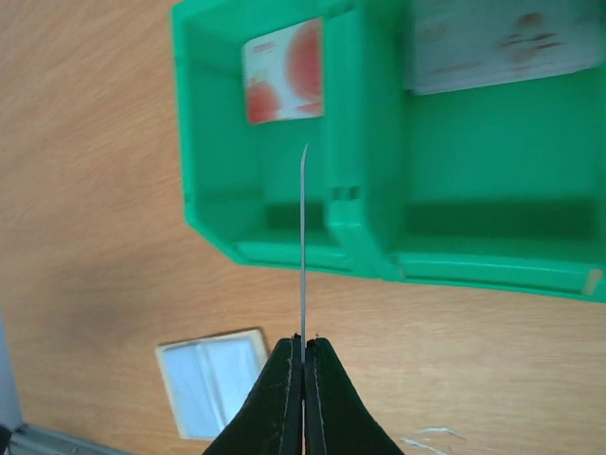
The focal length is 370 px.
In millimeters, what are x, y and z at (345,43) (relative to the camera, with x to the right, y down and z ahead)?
(21, -87, 177)

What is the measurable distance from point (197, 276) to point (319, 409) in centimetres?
32.4

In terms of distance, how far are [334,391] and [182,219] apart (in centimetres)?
33.2

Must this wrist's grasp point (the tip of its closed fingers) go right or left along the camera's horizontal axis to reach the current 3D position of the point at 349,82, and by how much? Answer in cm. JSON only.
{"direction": "right", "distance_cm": 2.3}

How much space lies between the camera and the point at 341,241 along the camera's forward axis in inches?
7.88

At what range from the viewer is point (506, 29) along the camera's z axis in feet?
0.607

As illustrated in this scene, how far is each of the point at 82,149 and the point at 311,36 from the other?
1.139 feet

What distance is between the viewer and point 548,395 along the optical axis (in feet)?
0.717

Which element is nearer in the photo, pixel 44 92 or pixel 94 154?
pixel 94 154

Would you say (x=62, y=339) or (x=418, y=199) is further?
(x=62, y=339)

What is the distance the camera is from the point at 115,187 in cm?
42.5

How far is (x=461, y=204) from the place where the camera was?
0.748 ft

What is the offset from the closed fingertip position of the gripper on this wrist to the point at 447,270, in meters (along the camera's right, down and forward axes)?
(0.078, -0.009, 0.104)

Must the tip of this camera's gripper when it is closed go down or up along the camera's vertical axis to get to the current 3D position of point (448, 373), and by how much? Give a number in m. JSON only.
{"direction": "down", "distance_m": 0.066}

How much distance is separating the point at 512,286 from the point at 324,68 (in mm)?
147

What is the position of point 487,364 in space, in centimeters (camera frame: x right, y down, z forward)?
(11.9, 8.9, 23.4)

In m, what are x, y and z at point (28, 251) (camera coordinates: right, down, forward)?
(-0.418, 0.041, 0.567)

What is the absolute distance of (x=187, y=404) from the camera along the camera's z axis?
394 mm

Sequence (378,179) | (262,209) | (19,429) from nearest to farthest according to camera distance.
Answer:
(378,179) < (262,209) < (19,429)

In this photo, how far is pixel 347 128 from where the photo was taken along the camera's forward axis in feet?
0.593

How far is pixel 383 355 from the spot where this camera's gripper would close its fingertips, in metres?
0.197

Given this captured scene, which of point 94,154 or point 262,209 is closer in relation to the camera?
point 262,209

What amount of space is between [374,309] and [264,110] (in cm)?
16.6

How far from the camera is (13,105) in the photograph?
538mm

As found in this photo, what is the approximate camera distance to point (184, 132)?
0.802 feet

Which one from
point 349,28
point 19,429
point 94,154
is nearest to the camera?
point 349,28

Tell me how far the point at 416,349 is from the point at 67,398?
0.553 meters
